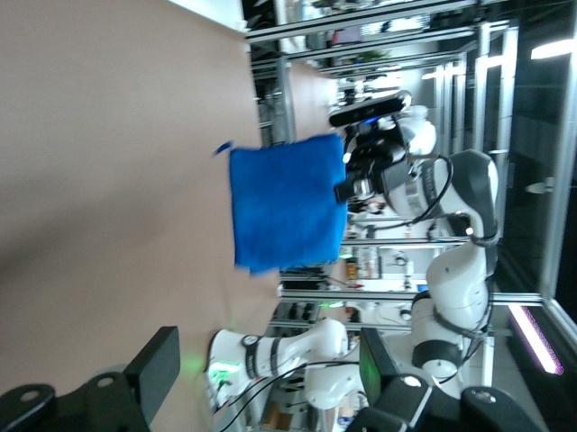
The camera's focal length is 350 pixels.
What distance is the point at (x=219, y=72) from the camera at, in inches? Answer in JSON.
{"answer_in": 46}

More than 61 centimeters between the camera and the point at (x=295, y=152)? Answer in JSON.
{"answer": false}

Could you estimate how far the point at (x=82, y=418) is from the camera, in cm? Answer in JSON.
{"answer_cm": 10}

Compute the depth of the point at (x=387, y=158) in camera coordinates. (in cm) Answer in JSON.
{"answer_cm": 45}

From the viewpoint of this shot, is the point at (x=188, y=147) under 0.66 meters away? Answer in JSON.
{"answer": false}

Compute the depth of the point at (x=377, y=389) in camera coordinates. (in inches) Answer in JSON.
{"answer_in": 5}

